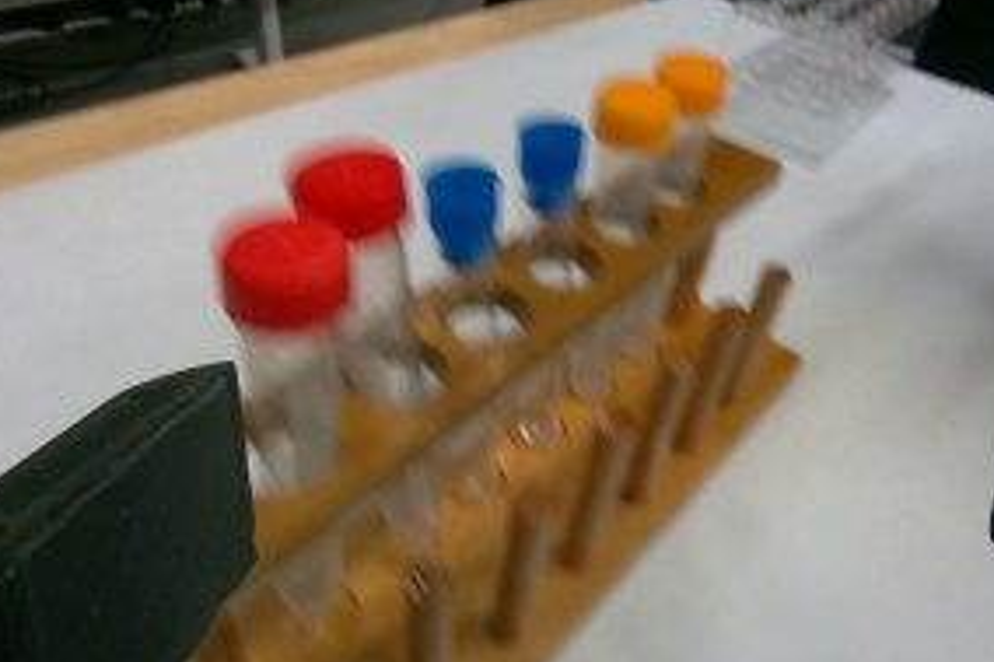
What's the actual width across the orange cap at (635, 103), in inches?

Just about 0.8 in.

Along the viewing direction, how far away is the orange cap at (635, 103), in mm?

I'd say 189 mm.

